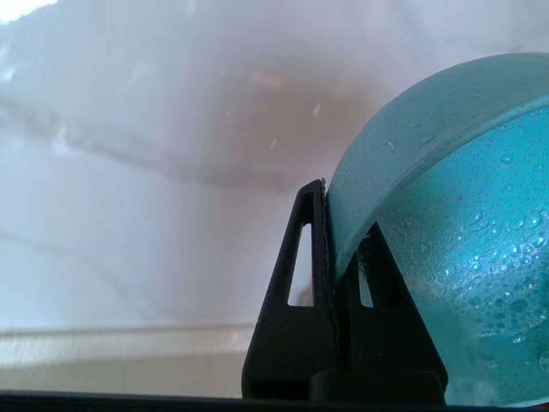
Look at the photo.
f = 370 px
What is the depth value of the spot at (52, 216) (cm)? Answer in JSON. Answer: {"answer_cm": 37.9}
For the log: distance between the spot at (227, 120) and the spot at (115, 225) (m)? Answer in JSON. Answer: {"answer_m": 0.163}
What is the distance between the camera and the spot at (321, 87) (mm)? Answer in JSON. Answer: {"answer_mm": 382}
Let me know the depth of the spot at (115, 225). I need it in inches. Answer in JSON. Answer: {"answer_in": 15.7}
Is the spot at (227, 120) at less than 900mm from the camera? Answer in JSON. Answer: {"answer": true}
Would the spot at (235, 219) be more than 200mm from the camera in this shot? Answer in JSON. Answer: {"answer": true}
